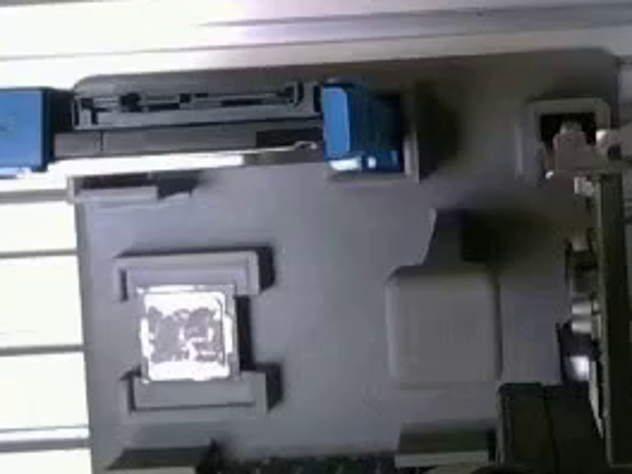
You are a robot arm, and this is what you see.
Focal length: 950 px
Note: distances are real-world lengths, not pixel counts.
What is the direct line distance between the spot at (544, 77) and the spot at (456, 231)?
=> 0.082 m.
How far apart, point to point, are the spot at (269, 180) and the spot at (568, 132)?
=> 0.130 m.
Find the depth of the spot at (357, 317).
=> 0.381 m.
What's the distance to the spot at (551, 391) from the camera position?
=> 0.159 m.
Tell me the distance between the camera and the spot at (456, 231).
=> 0.322 m.
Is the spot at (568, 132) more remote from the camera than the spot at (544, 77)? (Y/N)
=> N.
